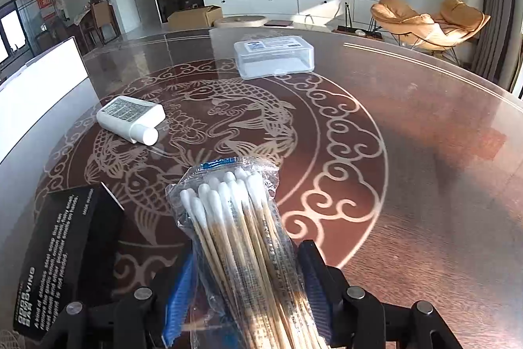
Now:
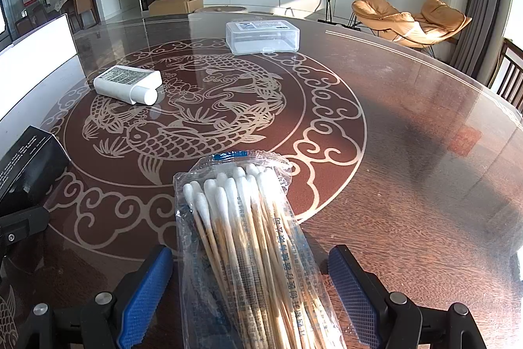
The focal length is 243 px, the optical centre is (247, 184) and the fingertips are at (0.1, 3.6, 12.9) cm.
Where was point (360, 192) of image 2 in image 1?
[374, 256]
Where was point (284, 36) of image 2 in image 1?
[298, 55]
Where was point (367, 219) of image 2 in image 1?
[379, 289]
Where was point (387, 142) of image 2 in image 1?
[411, 184]
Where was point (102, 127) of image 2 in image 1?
[103, 169]
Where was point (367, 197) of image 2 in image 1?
[382, 262]
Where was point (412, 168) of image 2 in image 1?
[436, 216]
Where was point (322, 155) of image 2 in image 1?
[334, 210]
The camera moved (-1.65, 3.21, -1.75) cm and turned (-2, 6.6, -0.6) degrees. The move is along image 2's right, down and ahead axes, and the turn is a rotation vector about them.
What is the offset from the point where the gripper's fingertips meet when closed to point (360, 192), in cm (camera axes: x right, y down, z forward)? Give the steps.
Same point in image 1: (374, 256)
Lens distortion: too large to triangulate
Estimated depth ≈ 14.8 cm
Right of the camera ≈ 7.5 cm
Down from the camera ≈ 0.5 cm
Offset = (right, down, depth) − fingertips = (7.5, 0.5, 14.8) − (0.1, 3.6, 12.9) = (7.4, -3.1, 1.9) cm
If I closed now, would that point be between the fingertips? no
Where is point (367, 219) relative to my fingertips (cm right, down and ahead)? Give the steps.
Same point in image 1: (379, 289)
Lens distortion: too large to triangulate
Estimated depth ≈ 13.5 cm
Right of the camera ≈ 7.4 cm
Down from the camera ≈ 2.1 cm
Offset = (right, down, depth) − fingertips = (7.4, 2.1, 13.5) − (0.1, 3.6, 12.9) = (7.3, -1.5, 0.6) cm
If I closed now, would that point be between the fingertips? no
